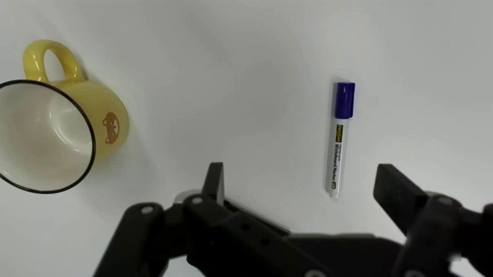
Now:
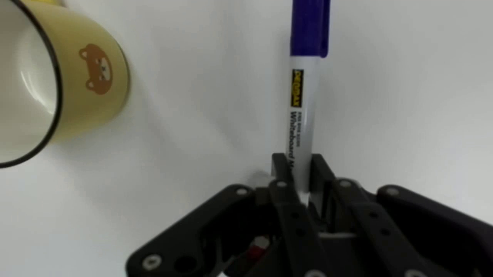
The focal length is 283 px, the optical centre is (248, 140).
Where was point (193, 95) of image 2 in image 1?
[173, 140]
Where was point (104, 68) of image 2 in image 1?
[115, 127]
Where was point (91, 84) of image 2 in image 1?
[107, 140]
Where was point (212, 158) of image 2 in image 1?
[184, 183]
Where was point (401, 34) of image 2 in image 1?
[310, 112]
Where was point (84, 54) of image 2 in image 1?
[105, 122]
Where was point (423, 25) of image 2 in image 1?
[324, 108]
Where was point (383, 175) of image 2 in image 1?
[299, 200]
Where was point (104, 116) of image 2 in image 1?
[111, 155]
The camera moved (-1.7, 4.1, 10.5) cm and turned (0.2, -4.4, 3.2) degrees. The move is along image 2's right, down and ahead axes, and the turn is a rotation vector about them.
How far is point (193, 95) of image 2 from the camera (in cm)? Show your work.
Match in image 1: (173, 140)
Lens distortion: small
Corrected for the turn = (173, 140) rotated by (-0.2, 4.4, -3.2) degrees = (196, 144)
Disparity in y = 144 - 95 = 49 px
Pixels from centre = 144 - 140 = 4 px
Depth = (focal length × move down - pixels from centre × move ahead) / disparity = (283 × 4.1 - 4 × 10.5) / 49 = (1160.3 - 42) / 49 = 1118.3 / 49 = 22.8 cm
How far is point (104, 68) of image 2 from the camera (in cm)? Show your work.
Match in image 1: (115, 127)
Lens distortion: small
Corrected for the turn = (115, 127) rotated by (-0.2, 4.4, -3.2) degrees = (140, 135)
Disparity in y = 135 - 68 = 67 px
Pixels from centre = 135 - 140 = -5 px
Depth = (focal length × move down - pixels from centre × move ahead) / disparity = (283 × 4.1 - (-5) × 10.5) / 67 = (1160.3 - (-52.5)) / 67 = 1212.8 / 67 = 18.1 cm
